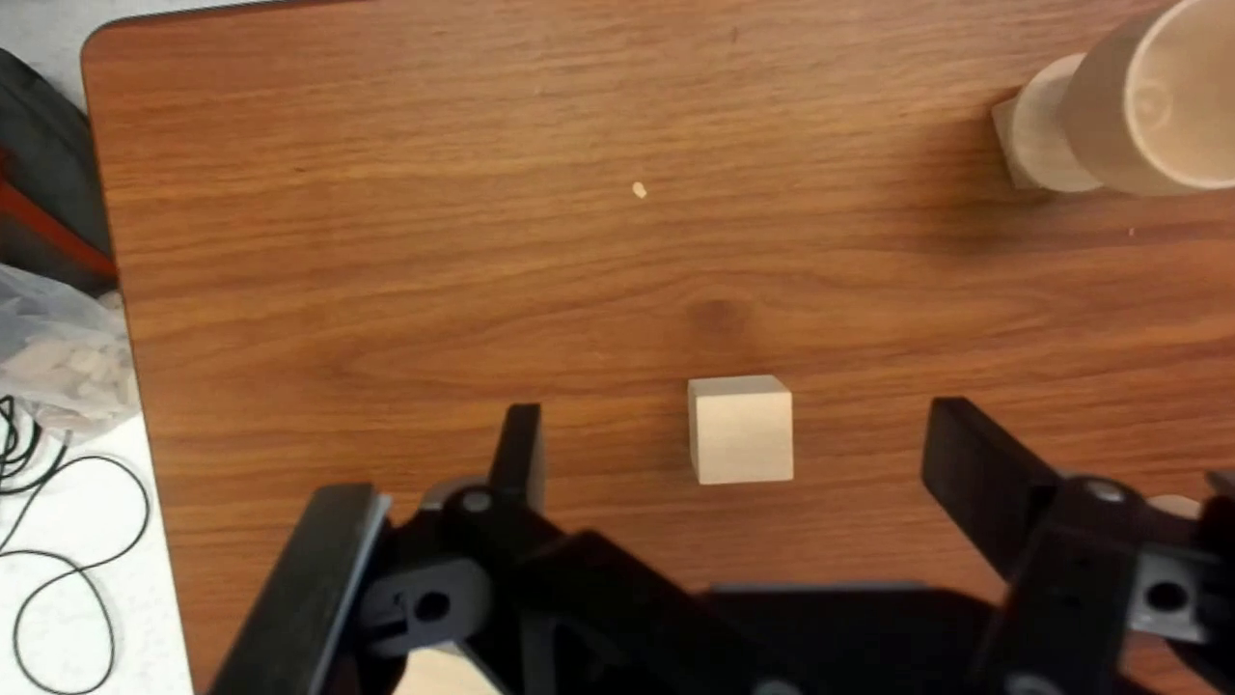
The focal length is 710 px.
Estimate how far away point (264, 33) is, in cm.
25.0
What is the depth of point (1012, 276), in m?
0.257
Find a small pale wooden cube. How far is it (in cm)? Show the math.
Position in the image: (739, 406)
Endpoints: (690, 432), (791, 426)
Apparent span = sqrt((791 - 690)^2 + (432 - 426)^2) = 101 px
Physical span: about 3.4 cm
Distance = focal length * physical span / apparent span = 710 * 3.4 / 101 = 23.9 cm
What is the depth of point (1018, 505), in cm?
12.7
